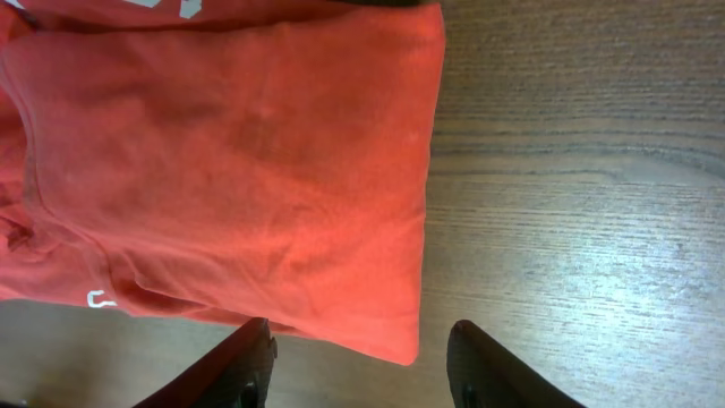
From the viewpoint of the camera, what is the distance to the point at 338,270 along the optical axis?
0.18 m

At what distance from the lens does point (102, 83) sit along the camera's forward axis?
0.18m

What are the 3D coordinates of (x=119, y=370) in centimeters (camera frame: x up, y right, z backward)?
(-15.7, -22.4, -34.0)

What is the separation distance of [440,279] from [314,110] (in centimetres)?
11.7

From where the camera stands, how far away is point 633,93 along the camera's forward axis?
148mm

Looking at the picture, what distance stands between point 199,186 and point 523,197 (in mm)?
157

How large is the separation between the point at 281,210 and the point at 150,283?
0.13 meters

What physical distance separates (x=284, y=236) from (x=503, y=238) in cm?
11.0

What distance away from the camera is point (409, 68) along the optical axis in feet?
0.48

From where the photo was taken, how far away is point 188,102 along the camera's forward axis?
17.4 centimetres

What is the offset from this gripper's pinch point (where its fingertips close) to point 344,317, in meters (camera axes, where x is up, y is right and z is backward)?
(-0.025, -0.007, -0.095)

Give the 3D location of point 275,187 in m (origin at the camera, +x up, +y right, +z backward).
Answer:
(0.007, -0.038, -0.167)

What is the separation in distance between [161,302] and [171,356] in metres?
0.09

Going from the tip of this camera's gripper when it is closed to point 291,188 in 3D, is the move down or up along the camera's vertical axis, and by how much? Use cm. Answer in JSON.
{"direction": "up", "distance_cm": 4.1}

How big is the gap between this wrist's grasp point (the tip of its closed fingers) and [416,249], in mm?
84

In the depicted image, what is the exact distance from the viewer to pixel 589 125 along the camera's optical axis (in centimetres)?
15.7

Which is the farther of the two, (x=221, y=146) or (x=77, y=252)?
(x=77, y=252)

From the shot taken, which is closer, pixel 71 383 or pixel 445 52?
pixel 445 52

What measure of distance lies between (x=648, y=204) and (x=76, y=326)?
43.3 centimetres

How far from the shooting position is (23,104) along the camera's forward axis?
7.92 inches

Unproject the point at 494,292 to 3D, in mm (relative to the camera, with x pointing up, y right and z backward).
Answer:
(-50, 75, -203)

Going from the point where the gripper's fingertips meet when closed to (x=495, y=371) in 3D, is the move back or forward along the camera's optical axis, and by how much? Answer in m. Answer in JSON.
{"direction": "back", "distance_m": 0.028}

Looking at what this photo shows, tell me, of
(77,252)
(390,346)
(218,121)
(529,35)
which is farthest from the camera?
(77,252)

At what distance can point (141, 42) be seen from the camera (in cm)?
17.7

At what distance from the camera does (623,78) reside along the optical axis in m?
0.15

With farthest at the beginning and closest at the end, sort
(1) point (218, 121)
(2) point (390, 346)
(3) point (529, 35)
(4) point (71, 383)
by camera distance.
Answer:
(4) point (71, 383) → (2) point (390, 346) → (1) point (218, 121) → (3) point (529, 35)

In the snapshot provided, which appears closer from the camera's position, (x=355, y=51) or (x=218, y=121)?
(x=355, y=51)
